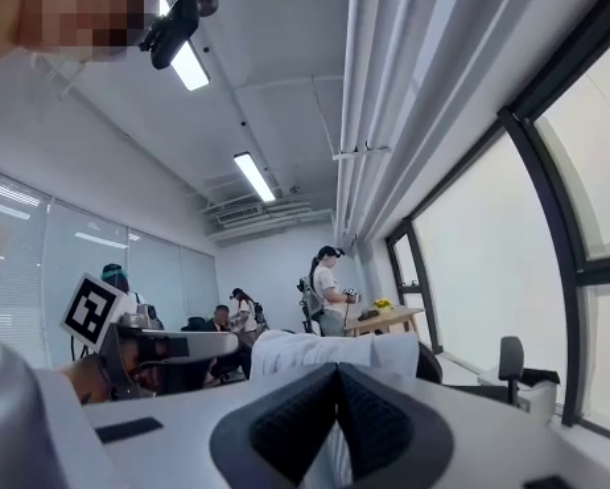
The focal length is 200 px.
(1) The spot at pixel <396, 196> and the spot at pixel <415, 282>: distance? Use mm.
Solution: 1214 mm
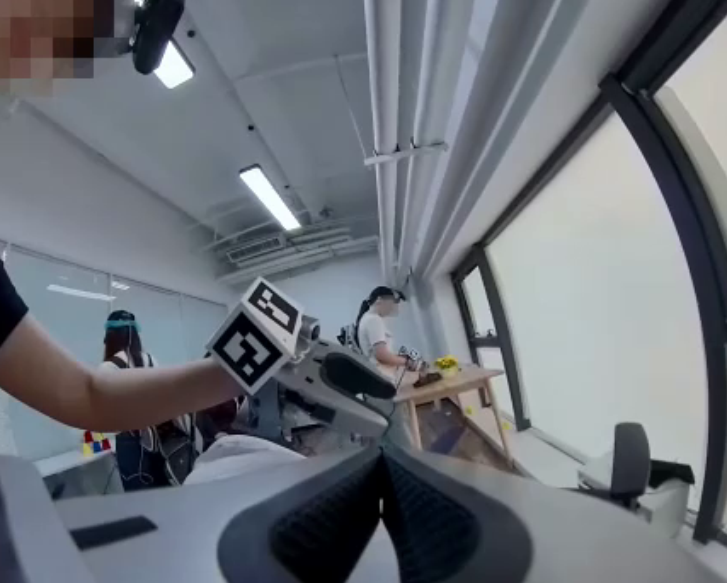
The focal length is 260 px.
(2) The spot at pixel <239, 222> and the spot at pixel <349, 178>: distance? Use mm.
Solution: 1760 mm
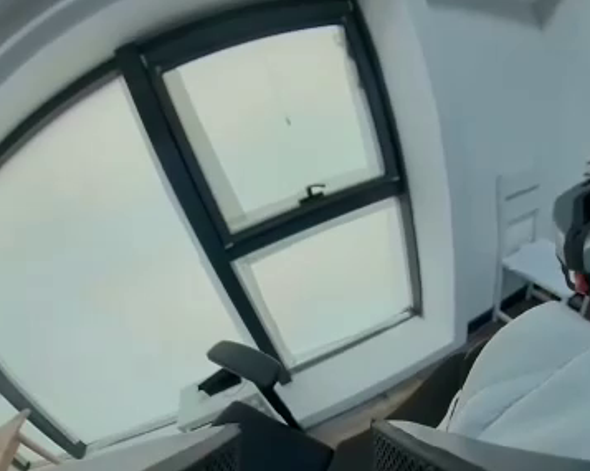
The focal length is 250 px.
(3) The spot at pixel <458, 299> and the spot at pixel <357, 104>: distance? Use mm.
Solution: 1004 mm
